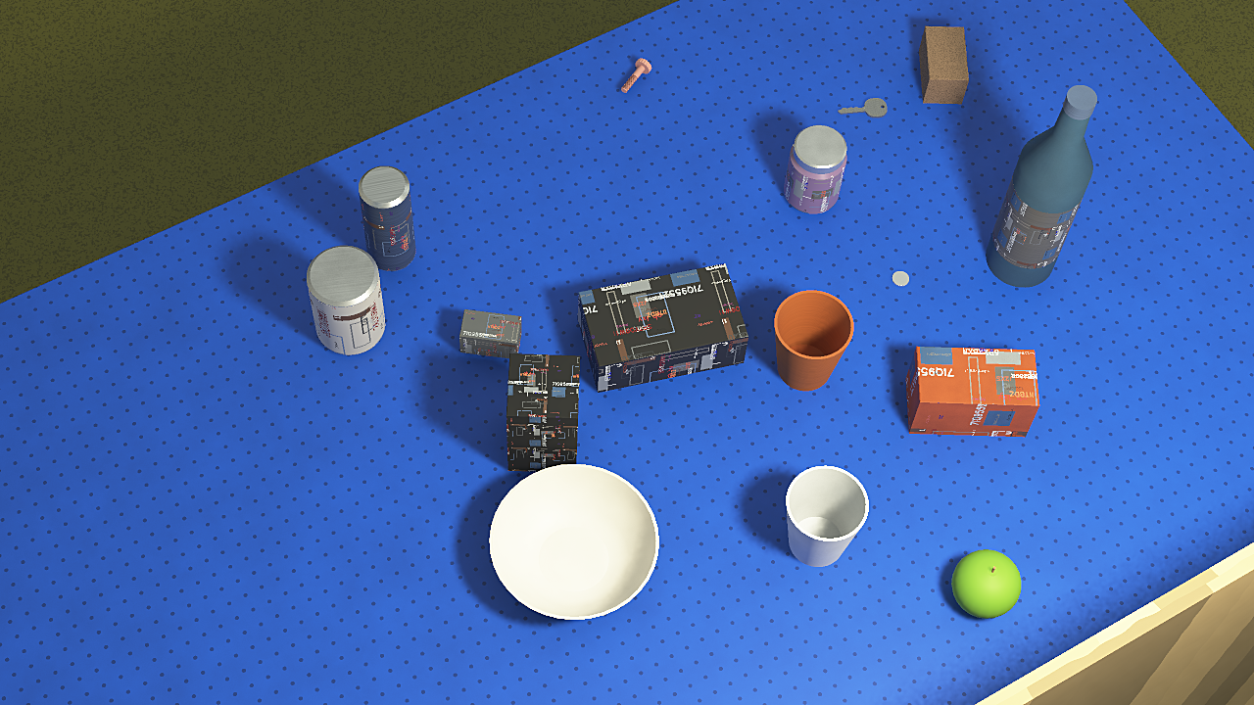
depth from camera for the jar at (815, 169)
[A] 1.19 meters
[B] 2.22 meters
[B] 2.22 meters

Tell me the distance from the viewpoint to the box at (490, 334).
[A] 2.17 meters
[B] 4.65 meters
[A] 2.17 meters

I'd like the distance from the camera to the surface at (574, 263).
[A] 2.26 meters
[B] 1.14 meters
[A] 2.26 meters

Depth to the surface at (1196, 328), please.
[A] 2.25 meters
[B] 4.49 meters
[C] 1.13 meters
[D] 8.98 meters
[A] 2.25 meters

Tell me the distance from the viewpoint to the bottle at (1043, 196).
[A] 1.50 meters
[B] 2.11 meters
[B] 2.11 meters

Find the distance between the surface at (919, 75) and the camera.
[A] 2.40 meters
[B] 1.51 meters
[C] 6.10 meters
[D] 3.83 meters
[A] 2.40 meters

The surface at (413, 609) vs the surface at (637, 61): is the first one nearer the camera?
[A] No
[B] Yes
[B] Yes

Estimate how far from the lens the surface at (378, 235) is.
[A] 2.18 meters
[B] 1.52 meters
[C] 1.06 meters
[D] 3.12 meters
[A] 2.18 meters

